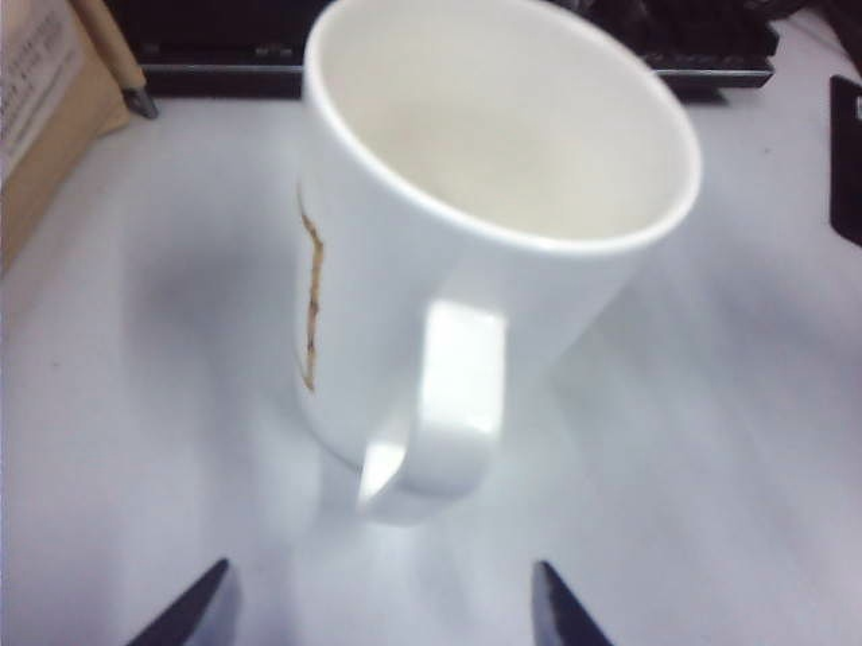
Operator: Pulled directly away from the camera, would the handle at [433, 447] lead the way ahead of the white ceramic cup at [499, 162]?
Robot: no
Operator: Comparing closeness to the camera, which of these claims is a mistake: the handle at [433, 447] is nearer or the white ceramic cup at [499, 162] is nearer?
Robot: the white ceramic cup is nearer
